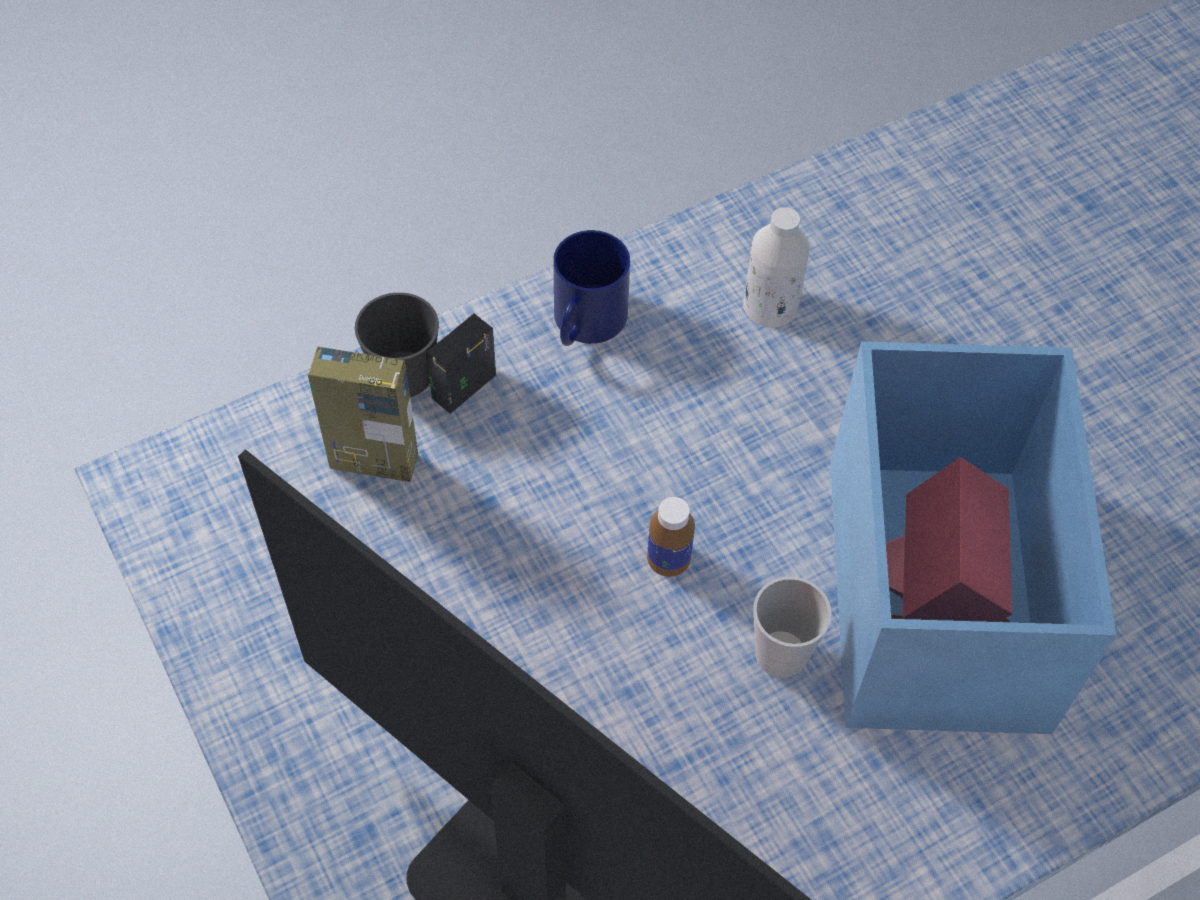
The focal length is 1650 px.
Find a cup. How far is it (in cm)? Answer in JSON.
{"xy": [789, 622], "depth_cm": 162.9}
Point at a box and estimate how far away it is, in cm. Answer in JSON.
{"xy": [364, 413], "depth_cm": 163.3}
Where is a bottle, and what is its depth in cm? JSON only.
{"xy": [671, 538], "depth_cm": 161.8}
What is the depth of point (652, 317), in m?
1.851
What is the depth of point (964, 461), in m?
1.595
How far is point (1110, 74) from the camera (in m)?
2.061
